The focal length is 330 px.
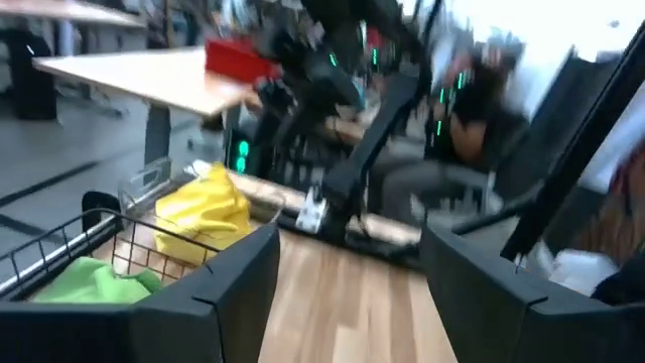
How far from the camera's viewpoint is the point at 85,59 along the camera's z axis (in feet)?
5.026

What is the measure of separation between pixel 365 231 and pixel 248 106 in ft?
3.925

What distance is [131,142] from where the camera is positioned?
2.757 metres

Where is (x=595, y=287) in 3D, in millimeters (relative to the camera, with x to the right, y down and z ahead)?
(335, 128, 400)

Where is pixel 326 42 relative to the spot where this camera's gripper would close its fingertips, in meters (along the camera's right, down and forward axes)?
(-0.009, -0.198, 0.303)

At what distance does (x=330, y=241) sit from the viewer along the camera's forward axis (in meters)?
0.712

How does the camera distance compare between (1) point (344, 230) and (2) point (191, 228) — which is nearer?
(2) point (191, 228)

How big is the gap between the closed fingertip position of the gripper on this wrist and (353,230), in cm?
63.9

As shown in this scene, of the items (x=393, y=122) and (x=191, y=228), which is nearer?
(x=191, y=228)

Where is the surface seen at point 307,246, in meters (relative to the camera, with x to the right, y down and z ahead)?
(-0.036, 0.130, 0.684)

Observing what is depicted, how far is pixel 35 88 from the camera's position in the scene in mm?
2631

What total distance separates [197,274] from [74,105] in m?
3.996

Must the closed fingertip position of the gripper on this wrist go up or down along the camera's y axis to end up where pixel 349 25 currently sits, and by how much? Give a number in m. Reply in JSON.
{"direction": "up", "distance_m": 0.224}

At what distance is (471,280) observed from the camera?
0.076m

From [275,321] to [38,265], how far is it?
34.7 centimetres

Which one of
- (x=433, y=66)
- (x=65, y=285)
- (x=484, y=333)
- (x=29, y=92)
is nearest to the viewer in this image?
(x=484, y=333)

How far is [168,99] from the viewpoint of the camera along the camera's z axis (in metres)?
1.336

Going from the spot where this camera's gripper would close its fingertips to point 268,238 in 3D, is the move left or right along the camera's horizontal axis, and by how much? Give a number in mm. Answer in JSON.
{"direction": "left", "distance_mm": 26}

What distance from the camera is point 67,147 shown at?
2421 millimetres

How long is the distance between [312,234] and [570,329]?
0.668 metres

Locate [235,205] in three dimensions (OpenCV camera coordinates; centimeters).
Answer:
(-15.2, 3.6, 55.3)

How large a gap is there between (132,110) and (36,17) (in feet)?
4.169

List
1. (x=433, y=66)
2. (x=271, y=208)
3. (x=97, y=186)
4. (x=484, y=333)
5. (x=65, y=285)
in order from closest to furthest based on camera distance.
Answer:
(x=484, y=333) → (x=65, y=285) → (x=433, y=66) → (x=271, y=208) → (x=97, y=186)

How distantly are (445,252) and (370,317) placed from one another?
51.2cm

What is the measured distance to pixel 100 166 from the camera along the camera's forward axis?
2.301m

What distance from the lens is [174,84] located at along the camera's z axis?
1569mm

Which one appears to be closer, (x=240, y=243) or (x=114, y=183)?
(x=240, y=243)
